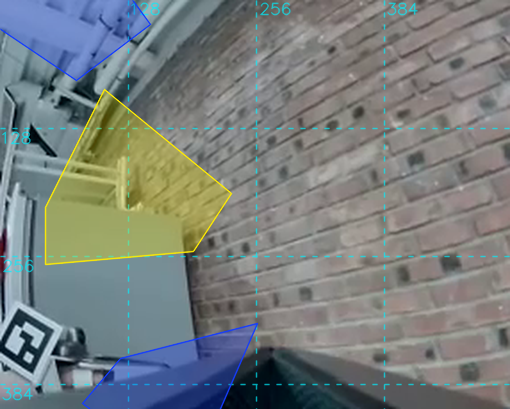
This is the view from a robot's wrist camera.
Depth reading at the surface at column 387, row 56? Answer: 602 mm
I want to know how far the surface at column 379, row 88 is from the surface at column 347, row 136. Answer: 150 mm
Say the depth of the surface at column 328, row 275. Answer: 637 mm
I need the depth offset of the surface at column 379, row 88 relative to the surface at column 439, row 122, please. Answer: 106 mm
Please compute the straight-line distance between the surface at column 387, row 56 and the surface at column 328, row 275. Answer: 592 mm
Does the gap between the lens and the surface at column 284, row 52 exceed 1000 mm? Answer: Nope
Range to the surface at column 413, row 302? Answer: 495 mm
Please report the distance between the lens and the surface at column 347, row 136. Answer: 656 mm
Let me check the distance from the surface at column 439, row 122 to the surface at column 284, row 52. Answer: 571 mm
